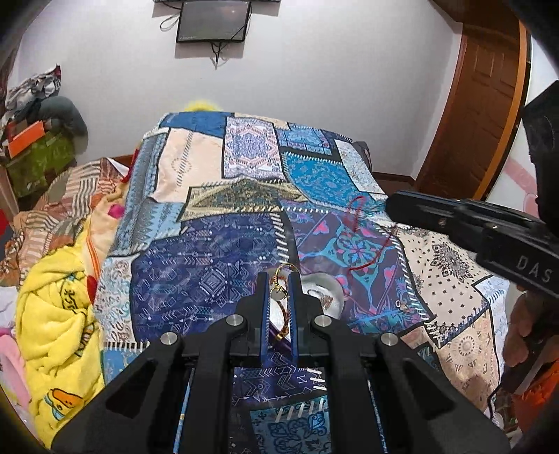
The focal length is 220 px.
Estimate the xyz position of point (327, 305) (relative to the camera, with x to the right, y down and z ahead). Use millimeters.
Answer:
(51, 86, 216)

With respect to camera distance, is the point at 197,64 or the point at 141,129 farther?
the point at 141,129

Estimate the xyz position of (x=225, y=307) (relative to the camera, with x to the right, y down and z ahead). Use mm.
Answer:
(-58, 88, 213)

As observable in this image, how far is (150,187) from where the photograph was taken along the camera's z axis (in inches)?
15.75

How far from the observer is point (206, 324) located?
7.57 inches

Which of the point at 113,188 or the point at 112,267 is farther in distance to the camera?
the point at 113,188

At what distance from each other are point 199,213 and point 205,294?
0.145 m

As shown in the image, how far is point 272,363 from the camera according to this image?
0.177 metres

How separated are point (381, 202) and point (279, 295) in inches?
19.82

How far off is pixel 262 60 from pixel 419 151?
69.96 inches

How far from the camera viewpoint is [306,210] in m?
0.350

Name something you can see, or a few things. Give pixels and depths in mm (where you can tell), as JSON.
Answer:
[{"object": "wooden door", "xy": [481, 104]}, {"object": "yellow blanket", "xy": [59, 314]}, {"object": "small gold ring", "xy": [284, 270]}, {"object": "brown cord bracelet", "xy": [284, 322]}, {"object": "silvery heart-shaped tray", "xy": [326, 286], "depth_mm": 237}, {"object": "screen", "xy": [213, 19]}]

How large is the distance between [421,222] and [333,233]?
21.7 cm

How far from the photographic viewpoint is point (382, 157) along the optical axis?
1779 mm

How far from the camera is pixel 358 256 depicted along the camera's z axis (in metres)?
0.290

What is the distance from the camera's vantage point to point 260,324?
3.07 inches

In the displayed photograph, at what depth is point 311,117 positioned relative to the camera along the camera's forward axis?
1384 millimetres
